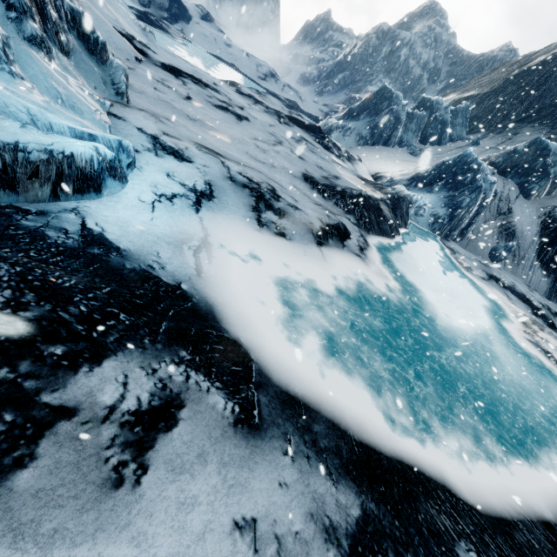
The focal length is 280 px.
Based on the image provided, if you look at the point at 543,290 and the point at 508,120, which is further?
the point at 508,120

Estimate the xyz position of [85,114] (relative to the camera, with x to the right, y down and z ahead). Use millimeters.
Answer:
(-4104, -3493, 5930)

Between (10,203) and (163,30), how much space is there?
120ft

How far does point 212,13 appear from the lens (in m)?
75.9

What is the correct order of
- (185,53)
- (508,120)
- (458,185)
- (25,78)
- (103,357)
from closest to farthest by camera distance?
1. (103,357)
2. (25,78)
3. (458,185)
4. (185,53)
5. (508,120)

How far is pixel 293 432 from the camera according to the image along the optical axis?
3.25m

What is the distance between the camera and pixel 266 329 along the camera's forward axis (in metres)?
4.75

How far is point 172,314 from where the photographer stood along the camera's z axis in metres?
3.52

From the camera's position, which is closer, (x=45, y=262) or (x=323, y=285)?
(x=45, y=262)

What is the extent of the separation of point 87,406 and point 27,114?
4767mm

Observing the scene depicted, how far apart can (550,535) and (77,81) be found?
12.5 meters

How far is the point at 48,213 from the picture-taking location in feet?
12.5

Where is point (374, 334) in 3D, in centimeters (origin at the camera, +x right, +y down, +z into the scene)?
(230, 134, 665)

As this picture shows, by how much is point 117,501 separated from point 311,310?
4502 millimetres

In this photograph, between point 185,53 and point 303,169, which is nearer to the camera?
point 303,169

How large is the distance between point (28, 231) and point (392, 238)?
13238mm

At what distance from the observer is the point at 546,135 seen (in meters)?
32.6

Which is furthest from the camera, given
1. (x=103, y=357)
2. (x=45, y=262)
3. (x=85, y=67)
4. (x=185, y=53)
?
(x=185, y=53)

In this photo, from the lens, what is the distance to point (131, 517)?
1973mm

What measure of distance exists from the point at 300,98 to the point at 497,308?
48.9 m

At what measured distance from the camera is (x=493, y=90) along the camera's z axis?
36688 millimetres

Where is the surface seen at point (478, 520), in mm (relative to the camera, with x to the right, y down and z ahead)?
(2656, 3211, 3703)

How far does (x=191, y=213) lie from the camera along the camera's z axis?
5.91 m
